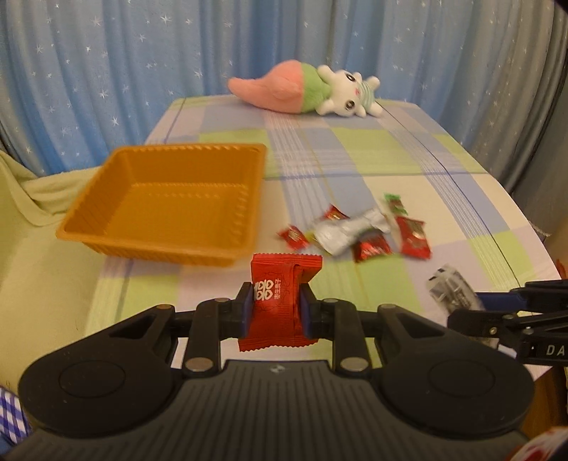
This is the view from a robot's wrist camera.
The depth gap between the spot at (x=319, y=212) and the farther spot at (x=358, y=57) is 339 millimetres.
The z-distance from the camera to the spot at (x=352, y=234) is 334 millimetres.
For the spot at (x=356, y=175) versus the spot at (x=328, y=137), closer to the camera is the spot at (x=356, y=175).
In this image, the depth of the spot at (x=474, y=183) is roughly 462 millimetres.
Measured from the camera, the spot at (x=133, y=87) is 695 millimetres away.
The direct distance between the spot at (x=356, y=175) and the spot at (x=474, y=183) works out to 295 millimetres.
